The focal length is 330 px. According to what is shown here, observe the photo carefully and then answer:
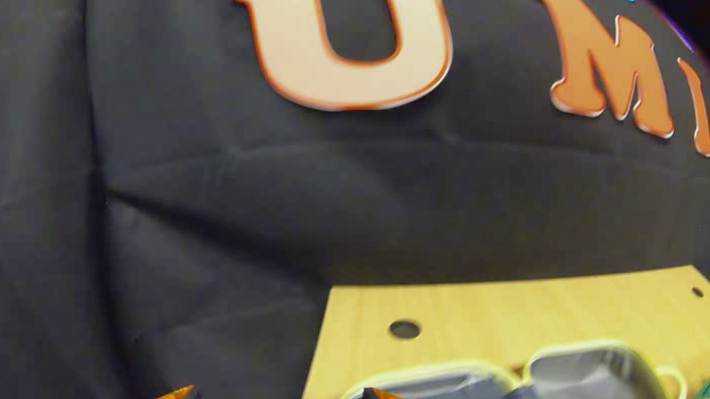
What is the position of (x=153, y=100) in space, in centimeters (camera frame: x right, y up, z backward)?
(-34.3, 22.5, -47.9)

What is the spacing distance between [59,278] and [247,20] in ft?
1.955

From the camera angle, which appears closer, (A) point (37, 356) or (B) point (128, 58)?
(A) point (37, 356)

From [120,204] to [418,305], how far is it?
62.3 centimetres

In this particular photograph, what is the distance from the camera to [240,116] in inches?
19.70

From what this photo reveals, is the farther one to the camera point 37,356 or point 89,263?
point 89,263

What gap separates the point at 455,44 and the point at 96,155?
682 mm

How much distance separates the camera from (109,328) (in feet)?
1.466

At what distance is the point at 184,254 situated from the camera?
558 mm

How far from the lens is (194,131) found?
50.6cm

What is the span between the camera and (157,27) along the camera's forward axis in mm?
429

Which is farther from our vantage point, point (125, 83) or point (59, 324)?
point (125, 83)

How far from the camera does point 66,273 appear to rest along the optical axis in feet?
1.250

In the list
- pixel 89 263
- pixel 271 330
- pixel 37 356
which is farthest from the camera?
pixel 271 330

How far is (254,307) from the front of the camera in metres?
0.600

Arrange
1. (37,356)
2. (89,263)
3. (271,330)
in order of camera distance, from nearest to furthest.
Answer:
(37,356)
(89,263)
(271,330)

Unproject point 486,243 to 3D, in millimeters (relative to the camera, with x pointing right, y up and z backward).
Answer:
(264, -85, -598)

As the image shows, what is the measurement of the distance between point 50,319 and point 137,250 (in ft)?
0.773

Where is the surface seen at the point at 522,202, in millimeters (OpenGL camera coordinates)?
(317, 10, -553)

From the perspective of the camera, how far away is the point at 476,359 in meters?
0.404

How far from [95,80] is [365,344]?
0.757 meters

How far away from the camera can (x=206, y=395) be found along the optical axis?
526 mm

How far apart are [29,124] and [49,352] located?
1.515 feet
